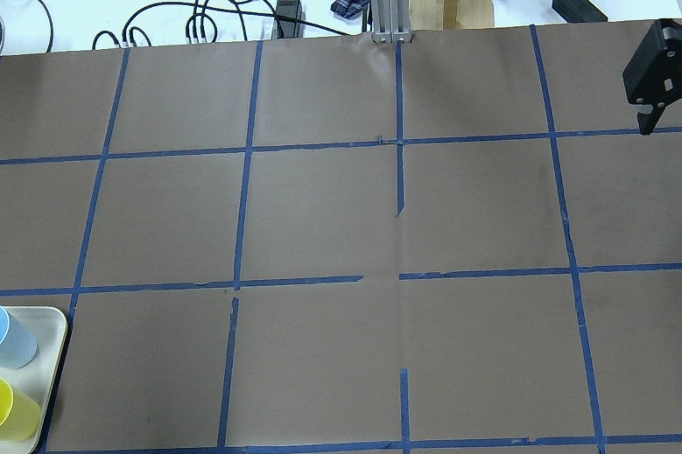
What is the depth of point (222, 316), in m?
0.871
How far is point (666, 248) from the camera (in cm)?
87.5
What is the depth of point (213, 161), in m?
0.989
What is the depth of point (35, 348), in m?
0.854
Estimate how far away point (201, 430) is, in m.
0.806
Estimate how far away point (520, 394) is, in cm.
80.2
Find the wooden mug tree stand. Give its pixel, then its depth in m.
(451, 10), 1.141 m
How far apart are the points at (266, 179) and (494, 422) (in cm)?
50.8
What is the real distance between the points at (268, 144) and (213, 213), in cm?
14.6
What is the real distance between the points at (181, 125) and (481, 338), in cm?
61.6
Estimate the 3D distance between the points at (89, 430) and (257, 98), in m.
0.584
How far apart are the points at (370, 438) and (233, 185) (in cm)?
45.5
